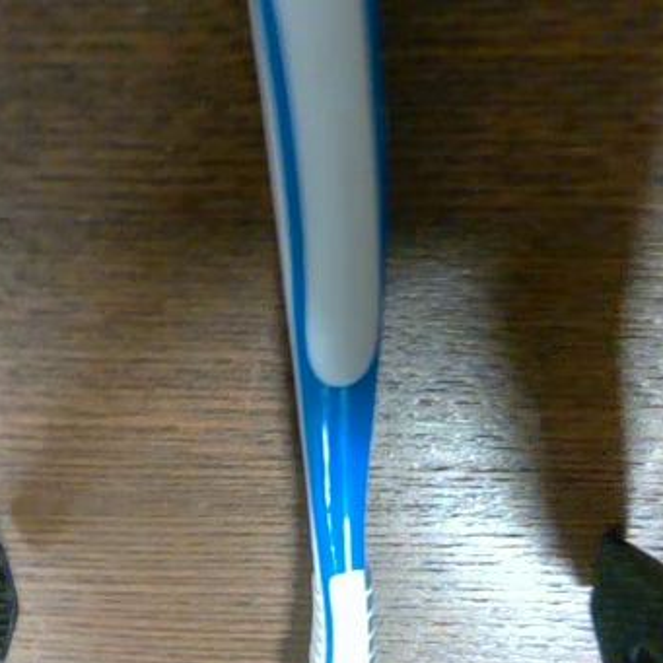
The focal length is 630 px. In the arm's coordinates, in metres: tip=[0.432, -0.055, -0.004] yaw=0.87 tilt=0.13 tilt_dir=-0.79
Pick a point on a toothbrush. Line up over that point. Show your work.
Toothbrush: at (315, 35)
Going straight down, the gripper lands at: (285, 552)
Error right in the picture ≈ 0.002 m
Error up in the picture ≈ 0.075 m
Picture right, in the arm's axes = (cos(yaw), sin(yaw)) = (cos(0.87), sin(0.87)) = (0.645, 0.764)
Picture up, in the arm's axes = (-sin(yaw), cos(yaw)) = (-0.764, 0.645)
Move = error right × picture right + error up × picture up = 0.002 × (0.645, 0.764) + 0.075 × (-0.764, 0.645) = (-0.056, 0.050) m
Goal = tip + move = (0.432, -0.055) + (-0.056, 0.050) = (0.376, -0.005) m
Length of the move = √((-0.056)² + 0.050²) = 0.075 m
Already lined up (within 0.02 m)? 0.075 ≥ 0.02, so no
